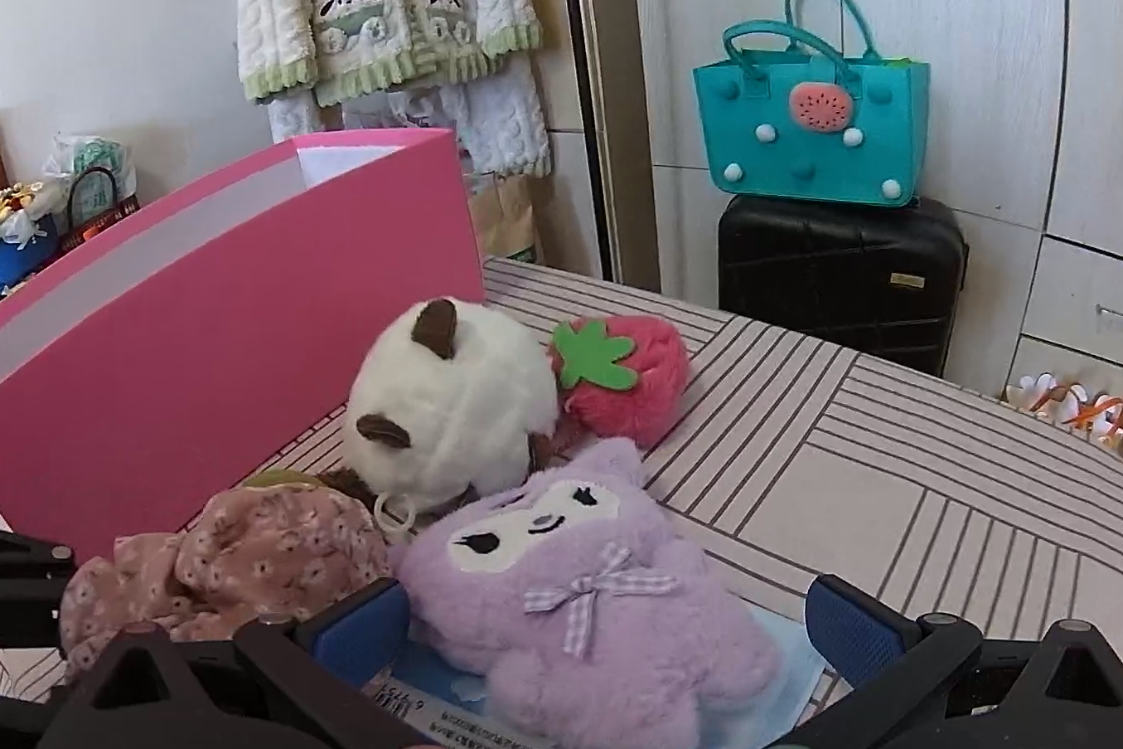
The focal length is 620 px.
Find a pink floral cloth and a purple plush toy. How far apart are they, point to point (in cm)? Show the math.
Pink floral cloth: pixel (293, 548), depth: about 13.2 cm
Purple plush toy: pixel (597, 627), depth: about 12.9 cm
Offset across the image: about 7.3 cm
Depth offset = 13.2 - 12.9 = 0.3 cm
Distance = sqrt(offset across the image^2 + depth offset^2) = sqrt(7.3^2 + 0.3^2) = 7.3 cm
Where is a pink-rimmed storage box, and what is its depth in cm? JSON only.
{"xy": [118, 391], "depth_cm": 19.8}
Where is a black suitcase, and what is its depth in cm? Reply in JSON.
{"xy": [869, 279], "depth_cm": 76.1}
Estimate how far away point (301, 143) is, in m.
0.388
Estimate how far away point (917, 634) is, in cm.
8.9
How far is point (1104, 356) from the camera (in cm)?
79.7
